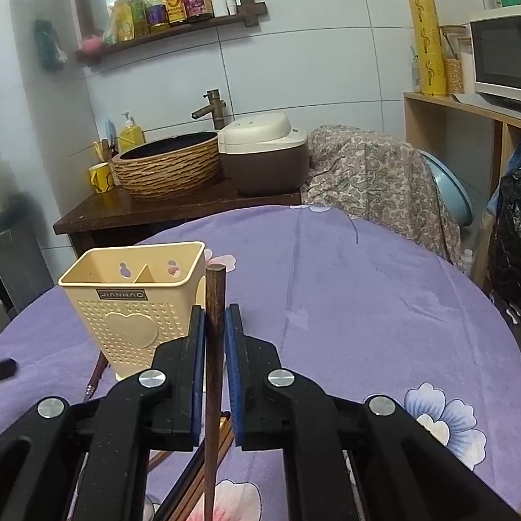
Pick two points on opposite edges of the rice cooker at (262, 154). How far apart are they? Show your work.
Real span ≈ 22.4 cm
Edges: (220, 159), (307, 149)
Span in pixels = √((307 − 220)² + (159 − 149)²) = 88 px
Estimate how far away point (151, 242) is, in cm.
68.2
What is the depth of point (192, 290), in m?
0.279
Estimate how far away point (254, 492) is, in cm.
21.4
